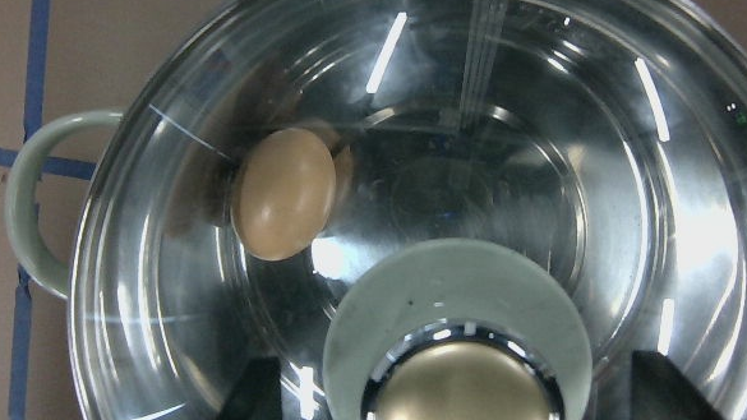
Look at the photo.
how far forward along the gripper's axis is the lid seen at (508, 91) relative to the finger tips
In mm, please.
118 mm
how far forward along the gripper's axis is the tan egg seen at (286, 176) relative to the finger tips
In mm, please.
91 mm
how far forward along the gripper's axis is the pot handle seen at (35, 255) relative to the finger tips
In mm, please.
50 mm
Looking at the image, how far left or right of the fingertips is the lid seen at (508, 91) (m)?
0.034 m to the right
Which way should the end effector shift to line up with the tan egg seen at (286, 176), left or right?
Left
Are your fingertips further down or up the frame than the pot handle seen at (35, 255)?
Down
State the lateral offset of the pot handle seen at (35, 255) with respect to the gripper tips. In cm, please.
14.3 cm to the left
